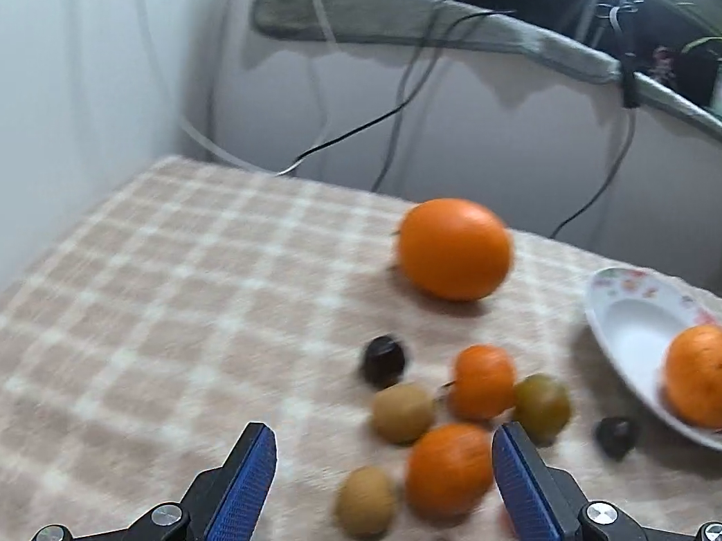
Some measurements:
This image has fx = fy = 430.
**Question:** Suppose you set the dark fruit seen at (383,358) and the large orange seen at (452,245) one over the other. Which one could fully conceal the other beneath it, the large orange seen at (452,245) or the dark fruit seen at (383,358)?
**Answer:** the large orange

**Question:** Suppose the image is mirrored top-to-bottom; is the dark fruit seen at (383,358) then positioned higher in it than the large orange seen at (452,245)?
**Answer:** yes

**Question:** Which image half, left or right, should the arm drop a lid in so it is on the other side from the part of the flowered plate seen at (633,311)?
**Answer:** left

